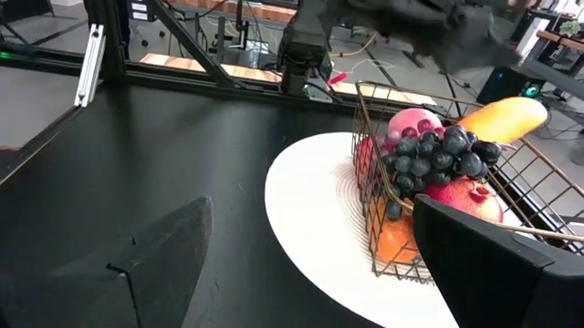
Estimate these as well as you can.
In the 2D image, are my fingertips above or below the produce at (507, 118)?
below

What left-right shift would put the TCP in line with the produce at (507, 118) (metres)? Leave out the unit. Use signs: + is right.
0.25

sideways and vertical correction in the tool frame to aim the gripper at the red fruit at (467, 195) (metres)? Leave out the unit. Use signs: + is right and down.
[0.15, 0.07]

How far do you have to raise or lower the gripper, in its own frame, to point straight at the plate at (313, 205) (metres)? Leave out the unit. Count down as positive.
0.14

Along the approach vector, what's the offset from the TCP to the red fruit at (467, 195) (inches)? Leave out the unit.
6

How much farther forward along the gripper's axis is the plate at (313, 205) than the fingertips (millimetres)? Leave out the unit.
250

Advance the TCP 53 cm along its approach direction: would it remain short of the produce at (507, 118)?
no

